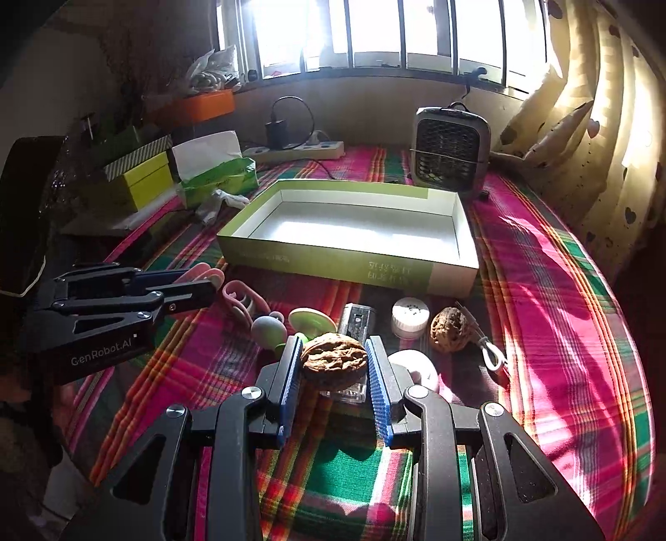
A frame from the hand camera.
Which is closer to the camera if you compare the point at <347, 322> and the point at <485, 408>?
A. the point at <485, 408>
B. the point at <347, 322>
A.
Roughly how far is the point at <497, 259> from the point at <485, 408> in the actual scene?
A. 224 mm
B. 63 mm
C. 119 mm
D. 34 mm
A.
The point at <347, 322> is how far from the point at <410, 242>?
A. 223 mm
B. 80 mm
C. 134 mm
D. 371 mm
C.
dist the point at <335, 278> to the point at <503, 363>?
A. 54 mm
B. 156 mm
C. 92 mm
B.
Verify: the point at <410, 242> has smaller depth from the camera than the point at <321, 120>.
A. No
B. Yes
B.
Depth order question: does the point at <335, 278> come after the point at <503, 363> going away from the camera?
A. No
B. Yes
B.
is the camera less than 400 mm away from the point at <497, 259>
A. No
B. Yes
B.
